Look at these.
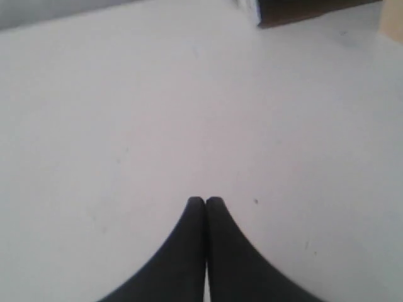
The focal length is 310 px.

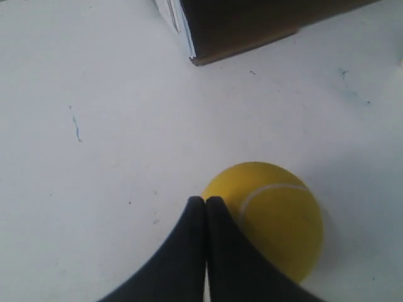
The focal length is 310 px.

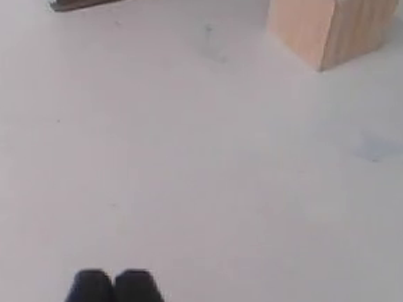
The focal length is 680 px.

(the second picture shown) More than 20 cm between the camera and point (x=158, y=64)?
Yes.
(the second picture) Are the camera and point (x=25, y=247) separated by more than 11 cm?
Yes.
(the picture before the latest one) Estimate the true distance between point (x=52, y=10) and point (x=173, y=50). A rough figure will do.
roughly 20 cm
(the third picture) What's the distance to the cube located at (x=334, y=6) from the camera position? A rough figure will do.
About 47 cm.
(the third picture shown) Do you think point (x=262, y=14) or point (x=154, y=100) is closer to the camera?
point (x=154, y=100)
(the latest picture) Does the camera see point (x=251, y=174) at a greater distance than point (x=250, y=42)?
No.
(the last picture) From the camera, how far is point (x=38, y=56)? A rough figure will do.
Around 50 cm.
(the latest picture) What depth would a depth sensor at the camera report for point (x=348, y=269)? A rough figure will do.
Depth: 38 cm.
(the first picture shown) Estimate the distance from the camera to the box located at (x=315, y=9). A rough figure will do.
49 cm, roughly.
